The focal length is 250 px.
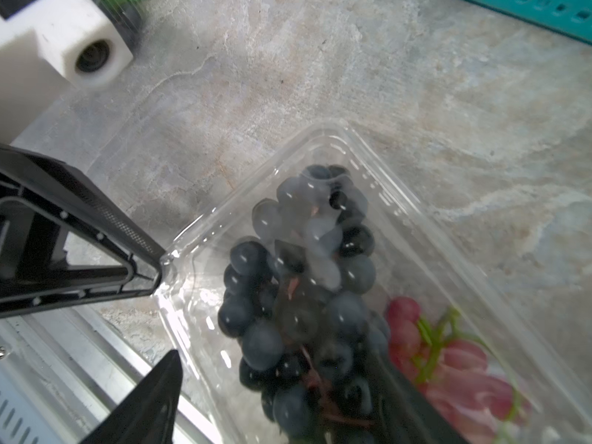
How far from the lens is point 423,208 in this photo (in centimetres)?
18.6

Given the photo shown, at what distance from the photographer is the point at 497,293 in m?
0.17

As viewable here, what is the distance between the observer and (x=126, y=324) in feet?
0.69

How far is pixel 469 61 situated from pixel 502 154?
0.236 ft

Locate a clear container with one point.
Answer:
[417,230]

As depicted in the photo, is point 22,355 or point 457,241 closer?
point 457,241

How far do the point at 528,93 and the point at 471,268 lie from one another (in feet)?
0.41

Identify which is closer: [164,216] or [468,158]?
[468,158]

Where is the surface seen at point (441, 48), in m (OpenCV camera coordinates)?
(0.113, -0.127, 0.200)

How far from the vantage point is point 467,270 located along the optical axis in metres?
0.18

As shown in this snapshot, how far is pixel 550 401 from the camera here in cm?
16.0

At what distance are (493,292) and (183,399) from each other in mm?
239

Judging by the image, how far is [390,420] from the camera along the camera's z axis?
0.09 meters

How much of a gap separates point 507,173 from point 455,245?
5.9 cm

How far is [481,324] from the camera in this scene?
171mm

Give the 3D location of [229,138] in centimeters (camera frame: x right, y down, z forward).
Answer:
(-6.0, -6.9, 21.8)

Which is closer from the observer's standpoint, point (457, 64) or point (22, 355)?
point (457, 64)

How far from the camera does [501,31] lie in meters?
0.20
